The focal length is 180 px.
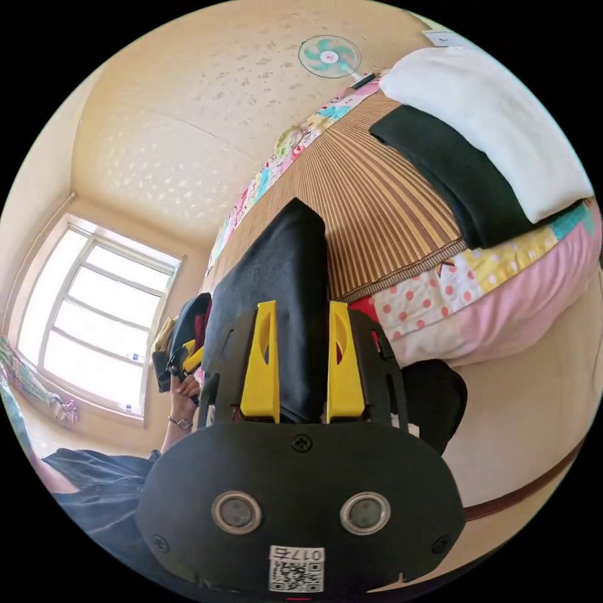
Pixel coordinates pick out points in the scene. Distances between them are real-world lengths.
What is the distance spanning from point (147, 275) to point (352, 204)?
2.711m

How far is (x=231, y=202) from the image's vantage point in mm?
1749

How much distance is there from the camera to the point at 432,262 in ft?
0.560

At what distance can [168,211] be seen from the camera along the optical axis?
166.1 cm

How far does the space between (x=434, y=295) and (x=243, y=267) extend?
34.6 cm

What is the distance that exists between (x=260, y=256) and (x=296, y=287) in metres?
0.124

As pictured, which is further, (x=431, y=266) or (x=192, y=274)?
(x=192, y=274)

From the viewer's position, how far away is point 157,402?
135.9 cm

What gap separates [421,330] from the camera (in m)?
0.178

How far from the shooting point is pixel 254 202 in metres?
1.076

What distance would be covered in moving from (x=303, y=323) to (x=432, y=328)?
16.3 centimetres

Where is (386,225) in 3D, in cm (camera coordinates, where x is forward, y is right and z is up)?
(23.8, 13.1, 12.6)

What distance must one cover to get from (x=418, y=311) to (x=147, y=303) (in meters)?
2.633

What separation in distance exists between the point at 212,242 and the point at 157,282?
3.132ft

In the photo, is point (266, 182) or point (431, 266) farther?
point (266, 182)

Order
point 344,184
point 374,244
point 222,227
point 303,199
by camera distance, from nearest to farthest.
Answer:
1. point 374,244
2. point 344,184
3. point 303,199
4. point 222,227

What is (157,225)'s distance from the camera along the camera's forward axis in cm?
179.0

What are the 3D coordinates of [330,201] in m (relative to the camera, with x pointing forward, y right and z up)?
(0.373, 0.067, 0.249)

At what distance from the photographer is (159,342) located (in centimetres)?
89.6

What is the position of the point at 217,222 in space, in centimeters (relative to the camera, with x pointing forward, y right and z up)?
(196.2, -108.1, 108.2)

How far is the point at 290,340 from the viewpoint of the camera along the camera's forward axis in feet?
0.818

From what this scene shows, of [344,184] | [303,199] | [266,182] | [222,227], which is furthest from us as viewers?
[222,227]

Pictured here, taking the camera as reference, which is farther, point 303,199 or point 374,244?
point 303,199
